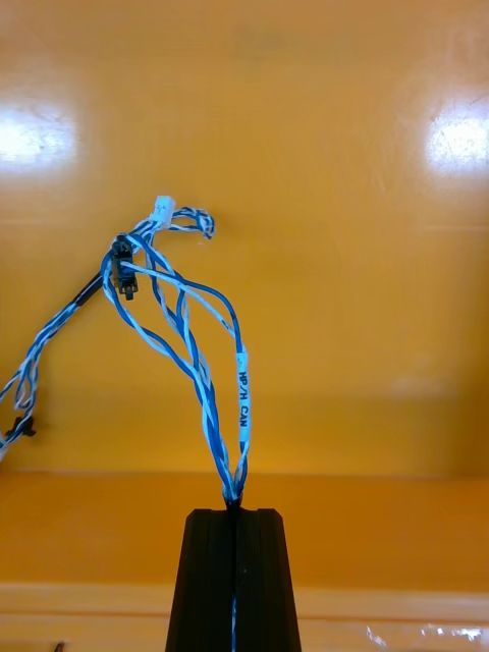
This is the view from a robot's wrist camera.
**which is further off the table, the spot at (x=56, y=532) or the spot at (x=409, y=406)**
the spot at (x=56, y=532)

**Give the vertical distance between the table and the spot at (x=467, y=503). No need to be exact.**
2 cm

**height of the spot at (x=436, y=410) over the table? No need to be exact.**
0 cm

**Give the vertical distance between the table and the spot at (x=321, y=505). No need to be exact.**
2 cm

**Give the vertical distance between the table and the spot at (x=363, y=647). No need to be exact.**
7 cm

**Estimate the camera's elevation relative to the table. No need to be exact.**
19 cm

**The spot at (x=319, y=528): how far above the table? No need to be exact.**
3 cm

